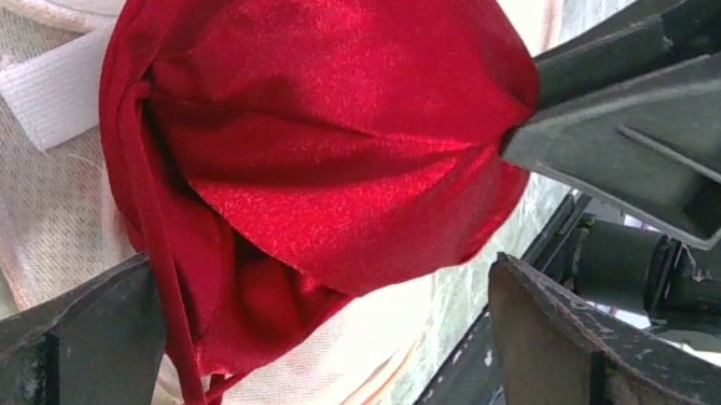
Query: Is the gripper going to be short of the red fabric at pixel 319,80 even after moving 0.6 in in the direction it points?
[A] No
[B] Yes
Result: [B]
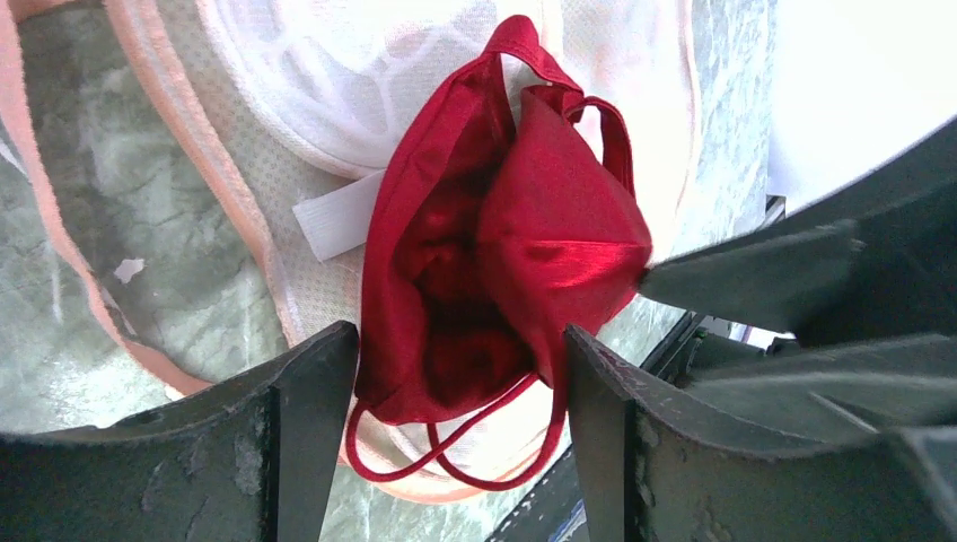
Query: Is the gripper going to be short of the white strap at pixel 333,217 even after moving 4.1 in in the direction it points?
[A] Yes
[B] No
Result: [B]
